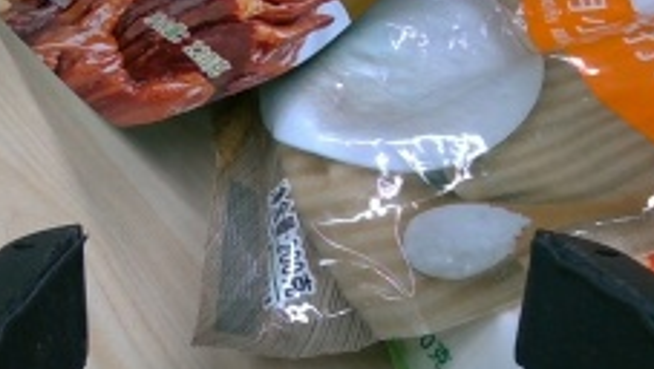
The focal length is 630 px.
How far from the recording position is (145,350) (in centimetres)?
16.5

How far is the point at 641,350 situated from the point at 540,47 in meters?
0.137

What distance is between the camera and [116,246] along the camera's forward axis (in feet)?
0.603

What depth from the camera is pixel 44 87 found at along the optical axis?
0.731 ft

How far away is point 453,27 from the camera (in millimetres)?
197

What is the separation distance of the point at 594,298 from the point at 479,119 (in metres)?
0.094

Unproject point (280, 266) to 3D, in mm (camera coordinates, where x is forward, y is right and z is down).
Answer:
(149, -11, 20)

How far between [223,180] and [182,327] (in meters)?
0.043

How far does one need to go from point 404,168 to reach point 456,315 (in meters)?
0.041

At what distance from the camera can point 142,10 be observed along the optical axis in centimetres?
20.6

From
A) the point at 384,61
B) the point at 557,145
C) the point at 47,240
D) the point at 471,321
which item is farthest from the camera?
the point at 384,61

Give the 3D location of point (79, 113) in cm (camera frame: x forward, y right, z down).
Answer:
(21.6, -8.9, -2.6)

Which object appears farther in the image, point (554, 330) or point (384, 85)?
point (384, 85)

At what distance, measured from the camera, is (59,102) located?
219mm

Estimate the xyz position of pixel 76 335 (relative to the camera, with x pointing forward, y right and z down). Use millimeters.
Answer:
(87, -37, 22)

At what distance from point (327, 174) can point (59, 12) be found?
0.138m

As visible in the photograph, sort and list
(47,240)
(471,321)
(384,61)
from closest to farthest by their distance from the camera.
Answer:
(47,240) → (471,321) → (384,61)

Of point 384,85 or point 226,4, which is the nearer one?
point 384,85

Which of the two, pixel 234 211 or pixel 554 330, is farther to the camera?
pixel 234 211

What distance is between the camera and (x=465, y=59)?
0.623 feet

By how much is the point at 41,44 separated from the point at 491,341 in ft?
0.577

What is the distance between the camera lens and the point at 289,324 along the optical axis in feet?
0.463

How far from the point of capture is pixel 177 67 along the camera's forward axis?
18.1 centimetres
